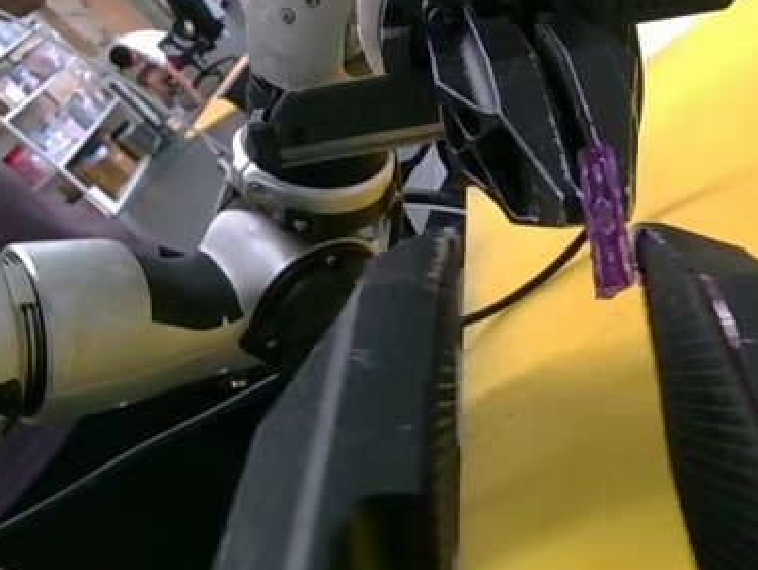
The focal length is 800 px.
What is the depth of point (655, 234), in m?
0.09
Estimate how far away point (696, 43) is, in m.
0.54
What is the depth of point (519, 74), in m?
0.13
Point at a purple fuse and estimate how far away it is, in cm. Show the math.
Location: (600, 171)
Opposite edges: (597, 144), (616, 293)
Span in the image = sqrt((616 - 597)**2 + (293 - 144)**2) = 150 px
Actual span ~ 1.9 cm
Depth = focal length * actual span / span in the image = 800 * 1.9 / 150 = 10.1 cm
